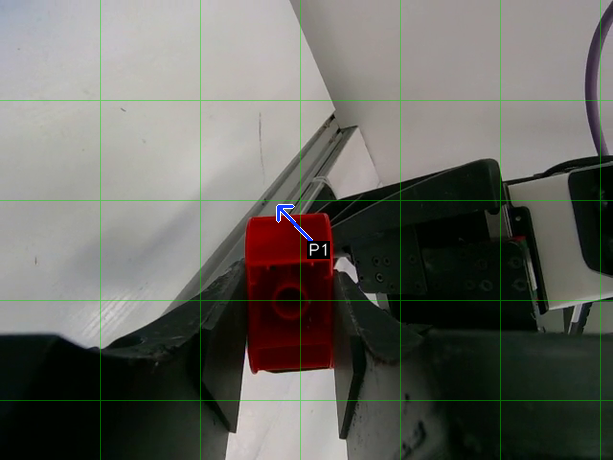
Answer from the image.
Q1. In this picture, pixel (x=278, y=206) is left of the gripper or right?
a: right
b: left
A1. b

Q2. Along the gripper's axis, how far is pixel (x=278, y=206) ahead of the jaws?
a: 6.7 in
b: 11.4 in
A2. b

